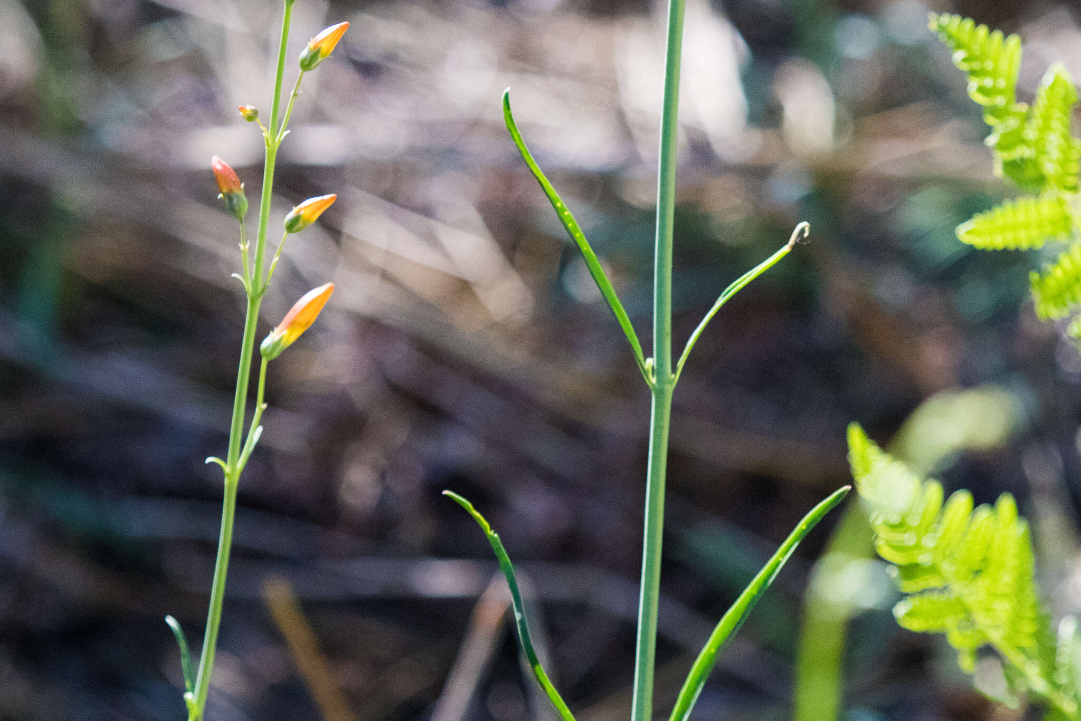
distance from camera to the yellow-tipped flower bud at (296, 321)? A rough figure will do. 0.24 m.
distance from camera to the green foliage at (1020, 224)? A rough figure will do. 0.24 m.
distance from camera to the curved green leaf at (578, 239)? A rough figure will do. 0.23 m.
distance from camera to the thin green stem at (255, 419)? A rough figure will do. 0.24 m.
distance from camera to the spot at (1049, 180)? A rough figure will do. 0.24 m.
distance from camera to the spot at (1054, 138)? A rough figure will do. 0.24 m.
